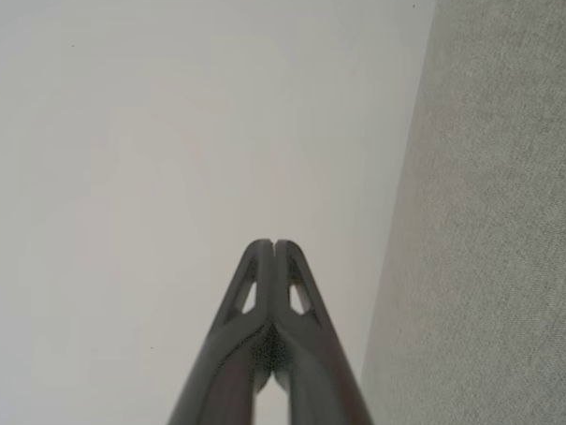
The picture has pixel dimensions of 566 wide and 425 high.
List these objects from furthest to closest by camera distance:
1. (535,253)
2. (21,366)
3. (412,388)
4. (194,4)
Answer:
(21,366) → (194,4) → (412,388) → (535,253)

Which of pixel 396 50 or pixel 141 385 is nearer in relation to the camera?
pixel 396 50

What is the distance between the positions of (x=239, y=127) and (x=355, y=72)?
0.524 feet

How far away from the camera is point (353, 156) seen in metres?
0.615

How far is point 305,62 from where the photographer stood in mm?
551

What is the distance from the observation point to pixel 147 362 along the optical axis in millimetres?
742

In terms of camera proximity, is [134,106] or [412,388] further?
[134,106]

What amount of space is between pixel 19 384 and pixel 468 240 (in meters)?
0.752

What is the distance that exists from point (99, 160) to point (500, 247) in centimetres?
49.4

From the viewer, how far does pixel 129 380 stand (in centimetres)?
75.5

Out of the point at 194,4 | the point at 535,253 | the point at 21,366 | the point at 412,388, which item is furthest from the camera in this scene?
the point at 21,366

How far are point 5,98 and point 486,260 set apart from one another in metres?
0.550

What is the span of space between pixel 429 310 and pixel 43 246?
1.724 ft

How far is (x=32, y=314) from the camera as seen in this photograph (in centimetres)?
67.9

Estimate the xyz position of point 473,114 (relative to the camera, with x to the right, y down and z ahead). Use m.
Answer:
(0.108, -0.056, 0.260)

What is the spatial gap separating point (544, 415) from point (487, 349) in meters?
0.047

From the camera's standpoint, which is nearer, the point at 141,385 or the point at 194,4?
the point at 194,4

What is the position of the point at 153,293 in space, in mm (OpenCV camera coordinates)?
(-188, 117, 681)

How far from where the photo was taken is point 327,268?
27.27 inches

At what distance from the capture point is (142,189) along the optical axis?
23.78 inches

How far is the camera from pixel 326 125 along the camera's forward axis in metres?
0.592

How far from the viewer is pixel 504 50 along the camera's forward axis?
0.227 meters

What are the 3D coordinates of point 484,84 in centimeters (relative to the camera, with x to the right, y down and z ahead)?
(11.0, -7.0, 24.9)
